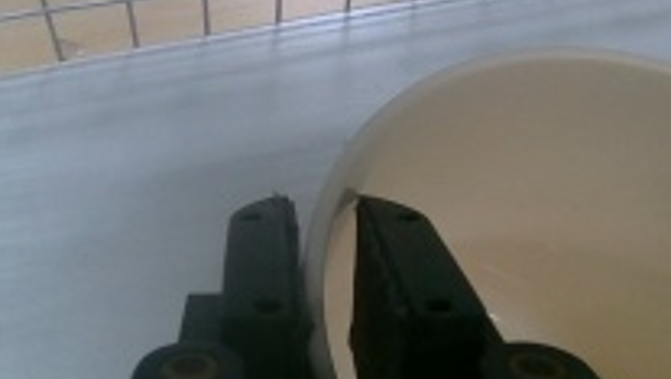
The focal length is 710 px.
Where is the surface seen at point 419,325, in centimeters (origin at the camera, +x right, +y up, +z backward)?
(0.9, -1.5, -7.8)

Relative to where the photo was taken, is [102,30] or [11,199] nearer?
[11,199]

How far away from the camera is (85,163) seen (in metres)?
0.21

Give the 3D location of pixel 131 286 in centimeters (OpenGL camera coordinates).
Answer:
(-5.5, -2.6, -18.4)

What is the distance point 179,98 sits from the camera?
224 millimetres

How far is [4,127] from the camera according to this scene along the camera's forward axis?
0.21m

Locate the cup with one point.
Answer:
(669, 296)

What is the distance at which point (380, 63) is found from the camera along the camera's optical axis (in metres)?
0.24

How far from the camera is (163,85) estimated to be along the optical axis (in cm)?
22.7

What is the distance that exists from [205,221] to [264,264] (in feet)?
0.37

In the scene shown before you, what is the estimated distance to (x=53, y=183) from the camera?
0.658 feet

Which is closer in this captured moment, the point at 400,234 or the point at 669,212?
the point at 400,234

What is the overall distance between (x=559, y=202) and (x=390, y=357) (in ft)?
0.36

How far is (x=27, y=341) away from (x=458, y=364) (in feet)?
0.44

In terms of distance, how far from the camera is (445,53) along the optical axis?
0.813 feet

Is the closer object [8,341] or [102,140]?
[8,341]

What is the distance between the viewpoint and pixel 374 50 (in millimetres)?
245

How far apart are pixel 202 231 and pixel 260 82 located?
60 mm
